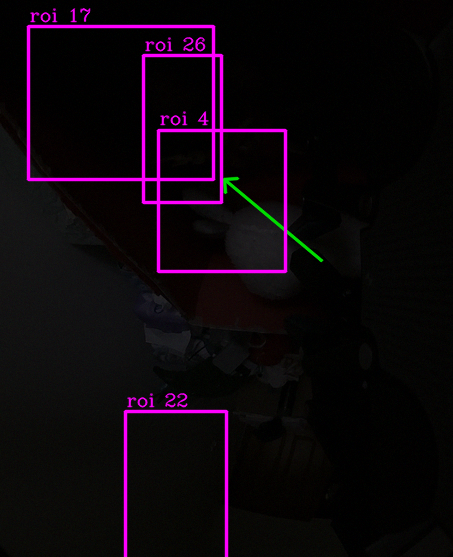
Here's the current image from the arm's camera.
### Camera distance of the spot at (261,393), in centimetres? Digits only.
106.9

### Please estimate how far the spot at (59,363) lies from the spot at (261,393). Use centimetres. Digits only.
86.4

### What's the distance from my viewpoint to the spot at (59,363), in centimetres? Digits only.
47.6

